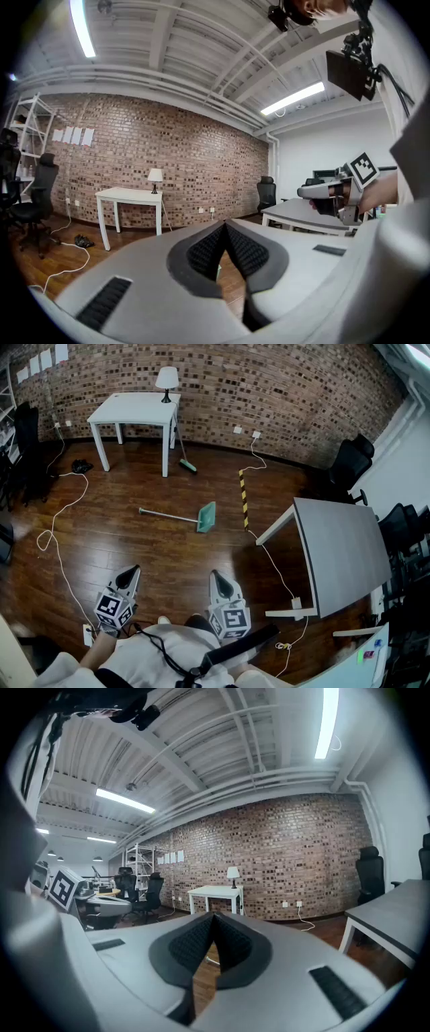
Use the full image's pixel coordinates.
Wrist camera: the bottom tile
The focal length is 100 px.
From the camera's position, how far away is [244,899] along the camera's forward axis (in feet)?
5.610

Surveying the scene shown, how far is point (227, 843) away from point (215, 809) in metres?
0.810

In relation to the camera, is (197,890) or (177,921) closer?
(177,921)

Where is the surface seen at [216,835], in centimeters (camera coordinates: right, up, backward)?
(3.1, 47.7, -202.2)

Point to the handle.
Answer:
(212, 961)

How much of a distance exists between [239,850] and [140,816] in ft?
10.018

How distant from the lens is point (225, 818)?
1964 mm

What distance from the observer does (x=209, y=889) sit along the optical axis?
1.681 meters

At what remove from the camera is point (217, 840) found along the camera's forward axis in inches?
78.91

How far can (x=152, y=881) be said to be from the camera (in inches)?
79.89

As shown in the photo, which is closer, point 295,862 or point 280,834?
point 295,862

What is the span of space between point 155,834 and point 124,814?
3.782 ft

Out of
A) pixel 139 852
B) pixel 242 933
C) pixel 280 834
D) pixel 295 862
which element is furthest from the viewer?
pixel 139 852

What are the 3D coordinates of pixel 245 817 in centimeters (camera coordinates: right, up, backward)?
(57.5, 78.7, -179.0)

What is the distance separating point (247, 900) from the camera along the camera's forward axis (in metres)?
1.686

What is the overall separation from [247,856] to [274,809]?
3.244ft

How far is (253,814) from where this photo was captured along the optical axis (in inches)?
67.99

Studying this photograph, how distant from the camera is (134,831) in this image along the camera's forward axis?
272.6 cm
